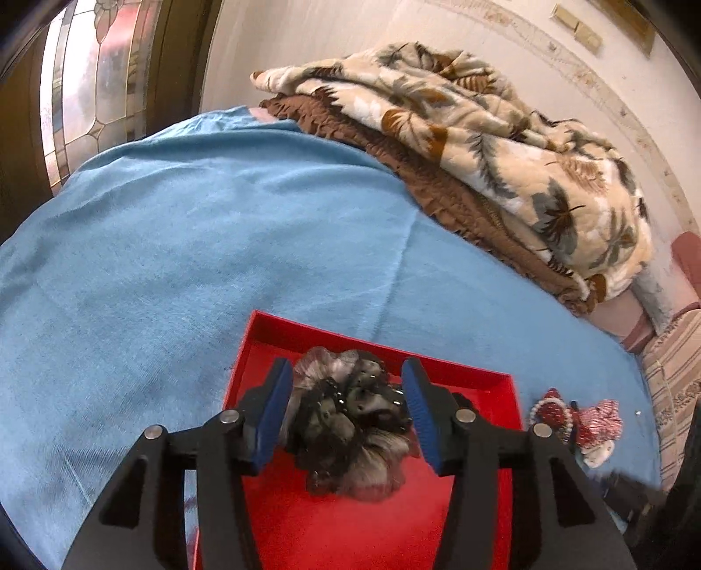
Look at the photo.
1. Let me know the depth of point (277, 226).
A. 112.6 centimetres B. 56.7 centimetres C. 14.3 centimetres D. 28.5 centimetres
D
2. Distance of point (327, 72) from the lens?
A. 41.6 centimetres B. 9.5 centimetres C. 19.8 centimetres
A
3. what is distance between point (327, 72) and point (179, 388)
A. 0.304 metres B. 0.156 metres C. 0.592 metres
C
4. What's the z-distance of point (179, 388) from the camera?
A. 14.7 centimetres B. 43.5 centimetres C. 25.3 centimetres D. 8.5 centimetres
A
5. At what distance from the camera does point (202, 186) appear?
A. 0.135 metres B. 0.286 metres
B
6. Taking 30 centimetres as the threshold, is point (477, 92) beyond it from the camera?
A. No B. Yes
B
